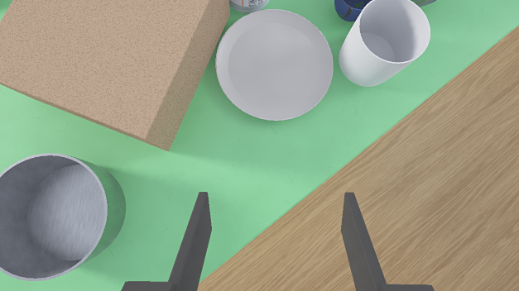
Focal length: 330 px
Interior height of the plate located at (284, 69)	0.3 inches
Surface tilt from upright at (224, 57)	64°
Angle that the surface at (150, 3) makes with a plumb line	90°
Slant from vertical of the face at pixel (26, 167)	2°
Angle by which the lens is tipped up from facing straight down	8°
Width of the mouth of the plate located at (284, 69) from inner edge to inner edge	5.5 inches
